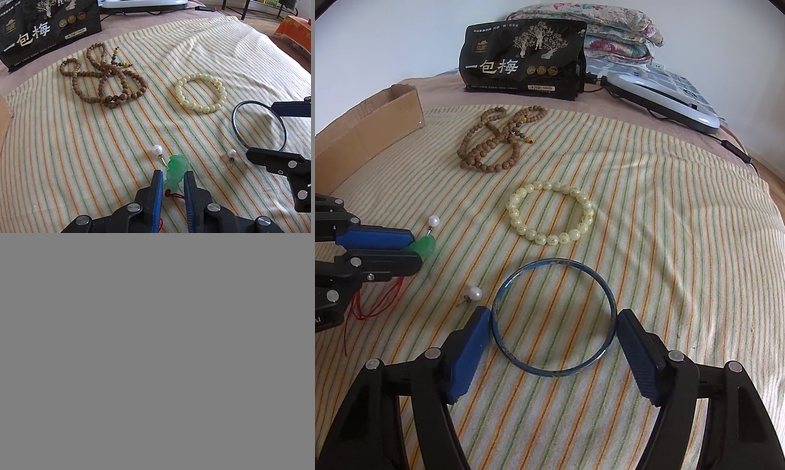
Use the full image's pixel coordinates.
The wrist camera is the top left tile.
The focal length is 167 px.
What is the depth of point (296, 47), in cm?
106.3
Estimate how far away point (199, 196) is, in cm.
8.5
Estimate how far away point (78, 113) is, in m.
0.157
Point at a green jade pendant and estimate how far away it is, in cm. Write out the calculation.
Position in the image: (177, 170)
Endpoints: (170, 189), (182, 154)
Size in pixels = sqrt((182 - 170)^2 + (189 - 154)^2) = 37 px
Actual size ≈ 2.8 cm
Depth = focal length * actual size / size in pixels = 167 * 2.8 / 37 = 12.6 cm
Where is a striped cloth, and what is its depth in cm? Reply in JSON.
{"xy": [63, 152], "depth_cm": 13.3}
